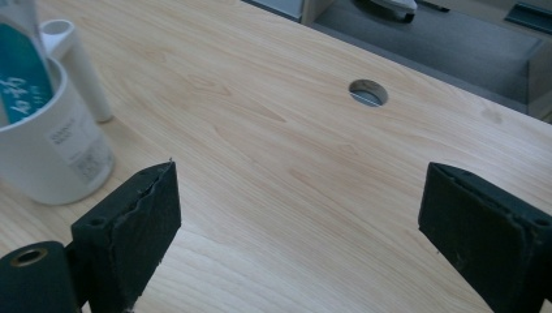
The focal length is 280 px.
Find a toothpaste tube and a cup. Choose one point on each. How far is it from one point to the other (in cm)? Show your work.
Toothpaste tube: at (25, 85), depth ~ 17.4 cm
Cup: at (56, 155), depth ~ 20.1 cm
Offset in the image plane ~ 4.3 cm
Depth offset = 20.1 - 17.4 = 2.7 cm
Distance = sqrt(offset in the image plane**2 + depth offset**2) = sqrt(4.3**2 + 2.7**2) = 5.1 cm
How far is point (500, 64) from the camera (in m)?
1.498
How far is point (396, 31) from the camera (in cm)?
158.6
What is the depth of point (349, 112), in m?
0.326
